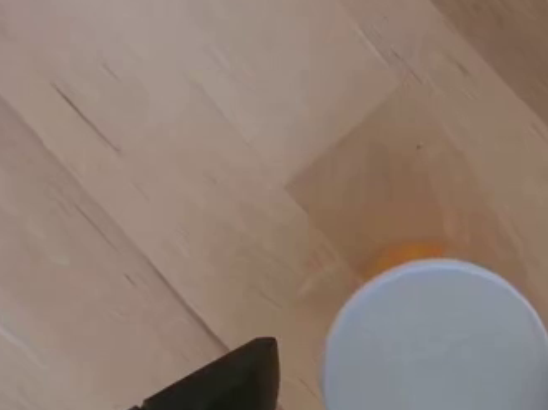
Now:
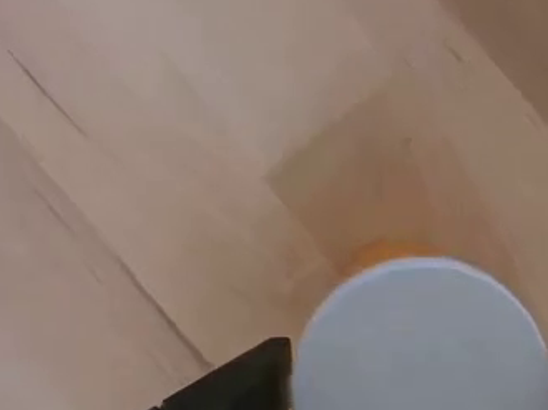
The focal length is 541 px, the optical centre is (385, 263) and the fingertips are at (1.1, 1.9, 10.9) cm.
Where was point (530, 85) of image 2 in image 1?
[531, 93]
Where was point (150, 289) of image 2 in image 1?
[184, 296]
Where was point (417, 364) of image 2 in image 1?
[434, 357]
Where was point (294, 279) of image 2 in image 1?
[316, 282]
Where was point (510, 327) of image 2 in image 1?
[517, 324]
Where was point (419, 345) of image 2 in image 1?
[435, 341]
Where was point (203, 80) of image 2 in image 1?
[224, 97]
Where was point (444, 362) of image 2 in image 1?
[457, 355]
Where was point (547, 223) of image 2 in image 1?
out of view
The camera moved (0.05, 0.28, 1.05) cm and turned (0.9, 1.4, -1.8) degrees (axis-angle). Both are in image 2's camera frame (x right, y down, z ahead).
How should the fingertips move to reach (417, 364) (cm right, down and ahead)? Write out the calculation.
Same point in image 1: (434, 357)
Lens distortion: small
With the camera's turn undone = (434, 357) rotated by (-0.9, -1.4, 1.8) degrees = (418, 367)
Disparity in y = 367 - 364 = 3 px, too small to triangulate
Estimated depth ≈ 9.0 cm
Right of the camera = (x - centre x) * depth / focal length = (417 - 385) * 9.0 / 541 = 0.5 cm
Down from the camera = (y - centre y) * depth / focal length = (364 - 263) * 9.0 / 541 = 1.7 cm
Offset = (right, down, depth) - fingertips = (0.5, 1.7, 9.0) - (1.1, 1.9, 10.9) = (-0.6, -0.2, -1.9) cm
Would closing now pinch that exact spot? yes
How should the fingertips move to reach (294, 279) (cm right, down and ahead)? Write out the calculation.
Same point in image 1: (316, 282)
Lens distortion: small
With the camera's turn undone = (316, 282) rotated by (-0.9, -1.4, 1.8) degrees = (302, 288)
Disparity in y = 288 - 279 = 9 px, too small to triangulate
Estimated depth ≈ 15.4 cm
Right of the camera = (x - centre x) * depth / focal length = (294 - 385) * 15.4 / 541 = -2.6 cm
Down from the camera = (y - centre y) * depth / focal length = (279 - 263) * 15.4 / 541 = 0.5 cm
Offset = (right, down, depth) - fingertips = (-2.6, 0.5, 15.4) - (1.1, 1.9, 10.9) = (-3.7, -1.4, 4.5) cm
Would closing now pinch that exact spot? no
